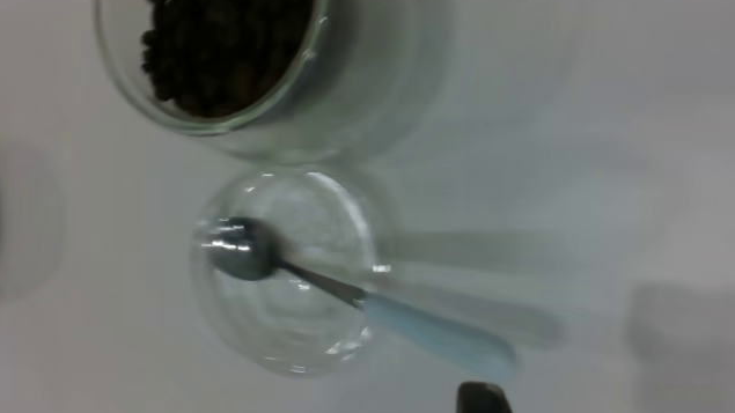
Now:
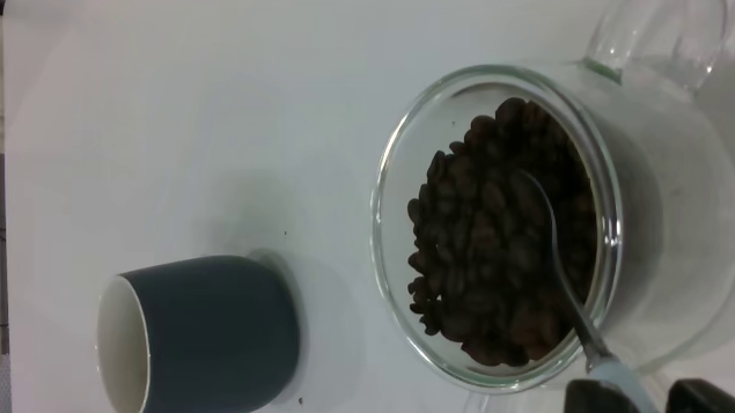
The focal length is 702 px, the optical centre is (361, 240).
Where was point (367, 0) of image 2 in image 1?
out of view
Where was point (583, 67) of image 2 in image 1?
out of view
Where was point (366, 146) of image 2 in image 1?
[82, 7]
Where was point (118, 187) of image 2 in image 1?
out of view
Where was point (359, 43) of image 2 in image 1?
out of view
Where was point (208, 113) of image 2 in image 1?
out of view
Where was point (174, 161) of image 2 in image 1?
out of view
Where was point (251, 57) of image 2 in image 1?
out of view
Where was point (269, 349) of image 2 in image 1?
out of view
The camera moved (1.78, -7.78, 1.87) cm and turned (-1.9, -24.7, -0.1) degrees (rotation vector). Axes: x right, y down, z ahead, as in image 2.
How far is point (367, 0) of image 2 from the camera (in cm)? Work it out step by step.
Same point in image 1: out of view, so can't triangulate
Depth: about 33.6 cm
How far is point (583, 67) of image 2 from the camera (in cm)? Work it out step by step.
Same point in image 1: out of view, so can't triangulate
Depth: about 24.9 cm
